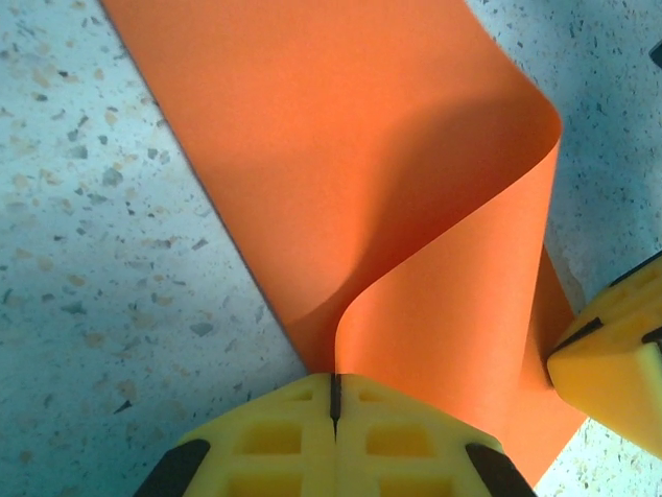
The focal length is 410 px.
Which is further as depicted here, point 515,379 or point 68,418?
point 515,379

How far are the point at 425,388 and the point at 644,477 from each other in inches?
4.88

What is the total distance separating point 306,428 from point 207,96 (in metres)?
0.069

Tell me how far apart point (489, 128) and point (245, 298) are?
91 mm

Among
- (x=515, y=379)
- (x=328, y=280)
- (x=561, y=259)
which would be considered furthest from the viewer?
(x=561, y=259)

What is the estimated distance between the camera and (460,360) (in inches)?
4.20

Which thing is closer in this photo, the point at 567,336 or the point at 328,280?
the point at 328,280

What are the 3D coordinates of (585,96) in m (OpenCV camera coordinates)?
(0.101, -0.060, 0.159)

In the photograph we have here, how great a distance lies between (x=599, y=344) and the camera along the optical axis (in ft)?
0.379

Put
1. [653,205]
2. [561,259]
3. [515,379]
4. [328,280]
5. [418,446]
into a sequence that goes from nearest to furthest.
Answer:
[418,446] → [328,280] → [515,379] → [561,259] → [653,205]

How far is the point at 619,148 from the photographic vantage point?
0.553ft

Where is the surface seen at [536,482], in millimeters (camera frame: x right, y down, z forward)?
(65, 75, 128)

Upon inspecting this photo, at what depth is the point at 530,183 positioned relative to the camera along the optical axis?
0.118 meters

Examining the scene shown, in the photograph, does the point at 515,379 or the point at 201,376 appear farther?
the point at 515,379

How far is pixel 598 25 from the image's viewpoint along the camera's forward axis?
0.168 metres

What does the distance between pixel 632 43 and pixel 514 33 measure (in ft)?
0.270

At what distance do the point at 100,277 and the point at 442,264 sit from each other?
0.080 meters

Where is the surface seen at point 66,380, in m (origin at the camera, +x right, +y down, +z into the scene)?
(-0.048, 0.024, 0.073)

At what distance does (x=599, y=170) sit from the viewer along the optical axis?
0.525 feet

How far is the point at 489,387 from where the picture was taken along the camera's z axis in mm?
111

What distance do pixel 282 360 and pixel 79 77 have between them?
0.071 meters

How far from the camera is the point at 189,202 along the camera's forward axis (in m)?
0.086

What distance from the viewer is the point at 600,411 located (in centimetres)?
11.7
